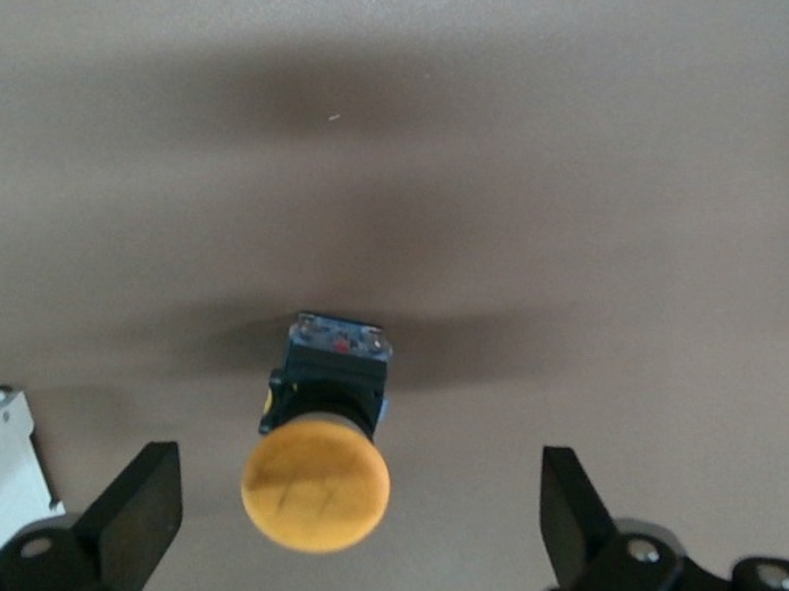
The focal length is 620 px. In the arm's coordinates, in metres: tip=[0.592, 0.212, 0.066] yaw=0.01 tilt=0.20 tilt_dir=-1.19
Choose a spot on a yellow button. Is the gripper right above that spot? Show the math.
Yellow button: at (316, 485)
Going straight down, the gripper lands at: (366, 462)
Error right in the image ~ -0.013 m
Error up in the image ~ 0.000 m
Image right, in the arm's axes = (cos(yaw), sin(yaw)) = (cos(0.01), sin(0.01)) = (1.000, 0.010)
Image up, in the arm's axes = (-sin(yaw), cos(yaw)) = (-0.010, 1.000)
Move = error right * image right + error up * image up = -0.013 * (1.000, 0.010) + 0.000 * (-0.010, 1.000) = (-0.013, 0.000) m
Goal = tip + move = (0.592, 0.212) + (-0.013, 0.000) = (0.579, 0.212) m
Distance to move = sqrt((-0.013)**2 + 0.000**2) = 0.013 m
Lined up (within 0.02 m)? 0.013 < 0.02, so yes
